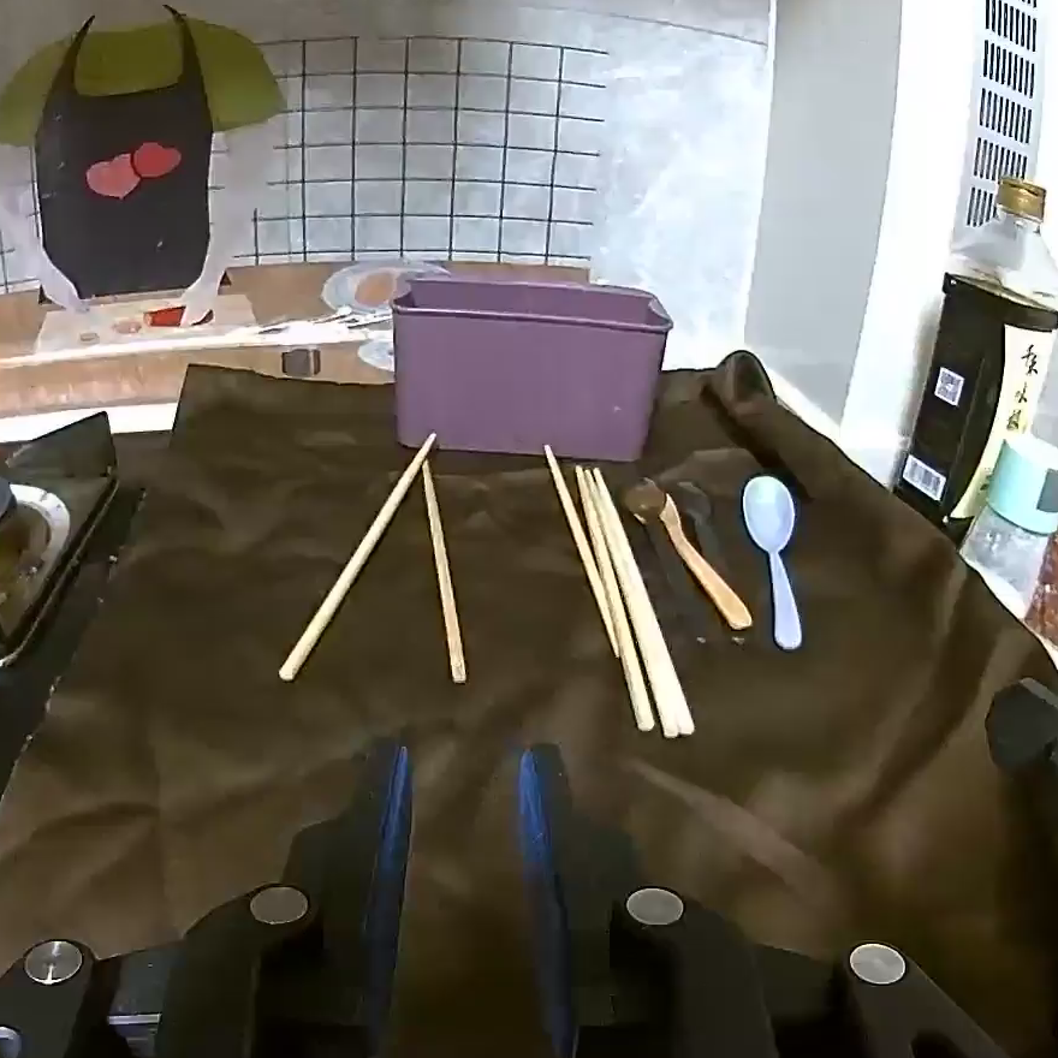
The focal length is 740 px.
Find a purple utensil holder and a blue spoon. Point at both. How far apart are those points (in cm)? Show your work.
Purple utensil holder: at (505, 366), depth ~ 48.0 cm
Blue spoon: at (766, 497), depth ~ 45.0 cm
Offset across the image ~ 19.0 cm
Depth offset = 48.0 - 45.0 = 3.0 cm
Distance = sqrt(offset across the image**2 + depth offset**2) = sqrt(19.0**2 + 3.0**2) = 19.2 cm
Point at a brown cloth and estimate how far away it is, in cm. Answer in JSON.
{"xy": [832, 806], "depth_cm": 26.5}
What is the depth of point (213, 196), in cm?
52.9
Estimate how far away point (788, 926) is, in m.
0.221
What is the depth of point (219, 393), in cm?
55.5
